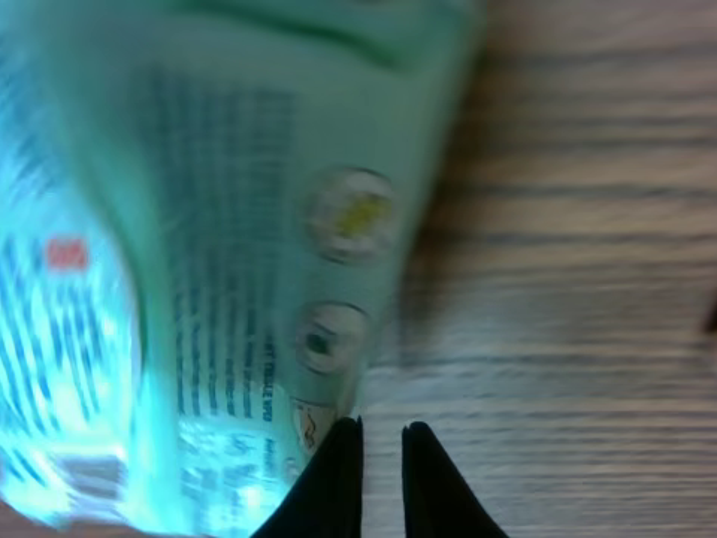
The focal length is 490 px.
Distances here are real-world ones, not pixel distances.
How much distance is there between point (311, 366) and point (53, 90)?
0.063m

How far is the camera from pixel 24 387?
9.8 cm

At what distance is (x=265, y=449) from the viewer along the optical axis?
97mm

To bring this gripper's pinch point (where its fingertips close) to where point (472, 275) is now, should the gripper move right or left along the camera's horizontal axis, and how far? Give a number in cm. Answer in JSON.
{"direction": "right", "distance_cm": 1.8}

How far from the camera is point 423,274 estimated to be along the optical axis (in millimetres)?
98

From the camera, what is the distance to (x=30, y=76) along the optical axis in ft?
0.261

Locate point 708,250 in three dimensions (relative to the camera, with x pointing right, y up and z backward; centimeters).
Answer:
(6.9, 0.4, -9.1)

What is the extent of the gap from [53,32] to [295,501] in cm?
7.9

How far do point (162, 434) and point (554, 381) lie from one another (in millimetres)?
84

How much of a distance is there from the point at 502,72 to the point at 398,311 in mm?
50

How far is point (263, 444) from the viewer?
9.7 centimetres

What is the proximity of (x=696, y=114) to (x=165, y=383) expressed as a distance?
10.8 cm

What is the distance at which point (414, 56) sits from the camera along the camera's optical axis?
0.251ft

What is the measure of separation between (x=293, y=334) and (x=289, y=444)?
2.3 cm

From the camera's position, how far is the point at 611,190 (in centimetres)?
8.7

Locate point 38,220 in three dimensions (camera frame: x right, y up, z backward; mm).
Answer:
(-55, 8, -86)

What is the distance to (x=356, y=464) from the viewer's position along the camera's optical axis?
8.5 cm

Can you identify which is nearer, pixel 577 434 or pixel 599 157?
pixel 599 157

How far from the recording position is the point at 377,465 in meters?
0.122

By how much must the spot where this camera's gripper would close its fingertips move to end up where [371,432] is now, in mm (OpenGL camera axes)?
(-2, -5, -23)

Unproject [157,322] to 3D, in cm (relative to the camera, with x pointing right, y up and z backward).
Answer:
(-3.6, -1.0, -9.0)

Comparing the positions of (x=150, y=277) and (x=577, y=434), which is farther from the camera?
(x=577, y=434)

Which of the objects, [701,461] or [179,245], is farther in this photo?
[701,461]

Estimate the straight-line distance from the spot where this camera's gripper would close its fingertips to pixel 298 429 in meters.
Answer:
0.017

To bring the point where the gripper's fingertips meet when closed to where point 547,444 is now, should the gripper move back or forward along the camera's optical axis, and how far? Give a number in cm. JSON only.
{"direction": "forward", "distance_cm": 2.1}
